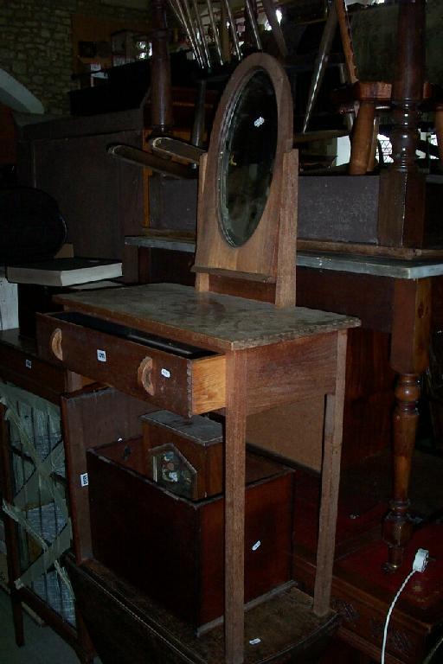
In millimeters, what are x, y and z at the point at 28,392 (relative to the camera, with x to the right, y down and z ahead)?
(-632, 200, 2039)

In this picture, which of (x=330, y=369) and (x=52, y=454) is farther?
(x=52, y=454)

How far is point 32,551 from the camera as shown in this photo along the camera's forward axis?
217 cm

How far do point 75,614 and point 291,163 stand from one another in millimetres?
1447

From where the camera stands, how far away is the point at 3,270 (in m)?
2.32

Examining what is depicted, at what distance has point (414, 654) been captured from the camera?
1307 mm

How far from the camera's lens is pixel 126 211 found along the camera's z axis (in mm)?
2254

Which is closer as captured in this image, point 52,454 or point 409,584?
point 409,584

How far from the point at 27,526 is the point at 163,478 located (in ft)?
2.05

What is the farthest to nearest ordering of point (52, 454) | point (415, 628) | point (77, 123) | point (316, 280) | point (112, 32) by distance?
1. point (112, 32)
2. point (77, 123)
3. point (52, 454)
4. point (316, 280)
5. point (415, 628)

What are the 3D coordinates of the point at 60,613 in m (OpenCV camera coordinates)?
(-0.52, 0.91, 2.01)

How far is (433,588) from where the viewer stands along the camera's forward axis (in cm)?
140

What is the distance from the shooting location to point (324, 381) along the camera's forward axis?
1296 mm

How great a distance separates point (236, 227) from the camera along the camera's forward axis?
4.81 feet

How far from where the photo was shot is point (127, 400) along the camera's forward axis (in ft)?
5.61

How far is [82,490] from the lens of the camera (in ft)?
5.45

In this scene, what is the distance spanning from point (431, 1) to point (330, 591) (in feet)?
10.2

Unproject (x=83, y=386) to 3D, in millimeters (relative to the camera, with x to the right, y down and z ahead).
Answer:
(-402, 160, 1809)

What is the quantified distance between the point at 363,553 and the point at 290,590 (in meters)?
0.21

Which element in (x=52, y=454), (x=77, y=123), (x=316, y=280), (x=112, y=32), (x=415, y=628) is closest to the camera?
(x=415, y=628)

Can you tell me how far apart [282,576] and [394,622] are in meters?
0.28

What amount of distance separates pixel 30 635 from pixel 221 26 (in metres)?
2.60
